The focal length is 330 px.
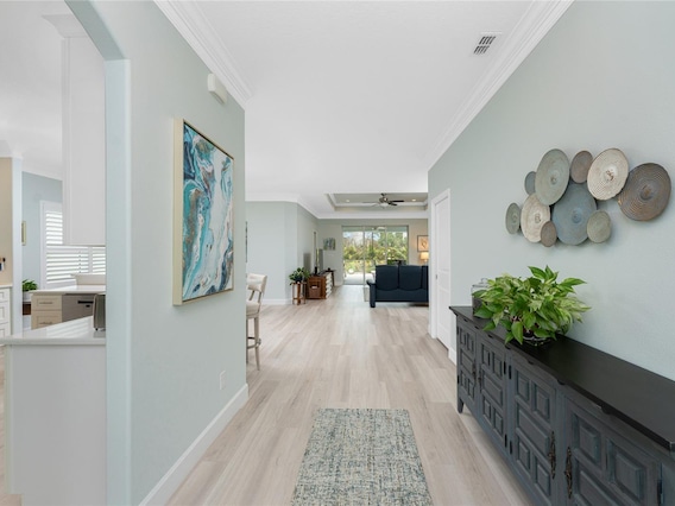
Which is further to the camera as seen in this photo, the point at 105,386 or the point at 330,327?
the point at 330,327

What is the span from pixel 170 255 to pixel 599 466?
6.66ft

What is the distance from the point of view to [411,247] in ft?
38.7

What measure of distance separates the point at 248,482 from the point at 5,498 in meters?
1.24

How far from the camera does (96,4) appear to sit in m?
1.31

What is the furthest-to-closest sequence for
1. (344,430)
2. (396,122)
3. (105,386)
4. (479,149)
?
(396,122) → (479,149) → (344,430) → (105,386)

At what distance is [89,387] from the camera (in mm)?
1560

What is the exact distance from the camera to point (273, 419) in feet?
8.29

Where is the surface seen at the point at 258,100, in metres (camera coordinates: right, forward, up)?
(-0.74, 3.12, 1.43)

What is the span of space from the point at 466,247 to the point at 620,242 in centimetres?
199

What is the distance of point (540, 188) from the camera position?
1.92 metres

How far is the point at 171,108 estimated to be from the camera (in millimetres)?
1804

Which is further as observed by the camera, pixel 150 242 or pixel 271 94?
pixel 271 94

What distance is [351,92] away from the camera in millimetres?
2916

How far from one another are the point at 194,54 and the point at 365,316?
534cm

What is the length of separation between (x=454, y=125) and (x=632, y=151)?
239cm

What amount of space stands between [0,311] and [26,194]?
5.84 feet

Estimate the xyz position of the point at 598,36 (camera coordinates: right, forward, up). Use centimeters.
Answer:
(122, 149, 101)

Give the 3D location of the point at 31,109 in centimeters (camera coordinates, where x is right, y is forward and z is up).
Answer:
(-302, 338, 142)

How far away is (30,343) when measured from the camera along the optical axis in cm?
158

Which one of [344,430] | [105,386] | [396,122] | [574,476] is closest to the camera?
[574,476]

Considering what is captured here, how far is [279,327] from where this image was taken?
222 inches

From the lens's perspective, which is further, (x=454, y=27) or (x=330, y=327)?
(x=330, y=327)
